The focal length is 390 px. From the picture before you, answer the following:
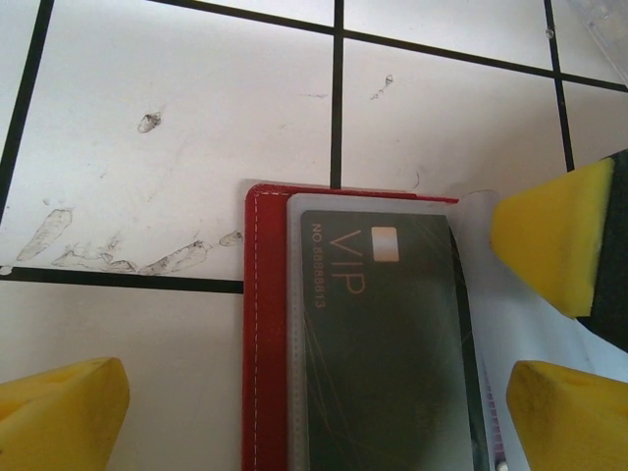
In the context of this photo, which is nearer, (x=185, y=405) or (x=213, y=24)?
(x=185, y=405)

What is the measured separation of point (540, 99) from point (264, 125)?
0.119m

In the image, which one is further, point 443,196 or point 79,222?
point 443,196

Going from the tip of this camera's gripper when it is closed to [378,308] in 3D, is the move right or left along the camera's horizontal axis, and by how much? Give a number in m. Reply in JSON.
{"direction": "right", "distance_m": 0.018}

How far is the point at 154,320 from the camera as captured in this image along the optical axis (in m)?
0.112

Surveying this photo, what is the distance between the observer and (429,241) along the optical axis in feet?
0.407

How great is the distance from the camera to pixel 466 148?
14.9 centimetres

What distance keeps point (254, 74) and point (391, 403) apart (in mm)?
117

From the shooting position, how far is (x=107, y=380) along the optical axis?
0.282 ft

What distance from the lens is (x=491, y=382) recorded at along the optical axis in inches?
4.62

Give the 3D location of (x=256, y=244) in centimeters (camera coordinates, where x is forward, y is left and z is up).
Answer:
(11.8, 1.7, -0.2)

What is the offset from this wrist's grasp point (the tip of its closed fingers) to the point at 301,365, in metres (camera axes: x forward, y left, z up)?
(0.014, 0.004, -0.001)

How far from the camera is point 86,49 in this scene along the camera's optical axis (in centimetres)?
12.6

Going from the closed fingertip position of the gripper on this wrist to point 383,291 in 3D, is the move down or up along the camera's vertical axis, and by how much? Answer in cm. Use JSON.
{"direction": "up", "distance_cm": 1.8}

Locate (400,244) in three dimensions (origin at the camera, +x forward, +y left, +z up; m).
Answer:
(0.122, -0.028, -0.002)

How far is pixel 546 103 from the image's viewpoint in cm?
16.3

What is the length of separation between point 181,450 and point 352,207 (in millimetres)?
85

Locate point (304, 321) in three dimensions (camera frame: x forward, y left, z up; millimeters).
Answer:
(110, 2, -24)

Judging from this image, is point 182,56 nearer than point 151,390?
No

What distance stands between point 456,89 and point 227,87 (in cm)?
9.0

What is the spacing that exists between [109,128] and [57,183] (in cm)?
2.3

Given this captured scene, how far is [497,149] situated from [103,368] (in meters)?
0.151

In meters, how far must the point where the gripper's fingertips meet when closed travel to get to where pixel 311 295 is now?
0.026

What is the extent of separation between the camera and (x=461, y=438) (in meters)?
0.111

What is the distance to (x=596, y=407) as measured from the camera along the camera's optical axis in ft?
0.222
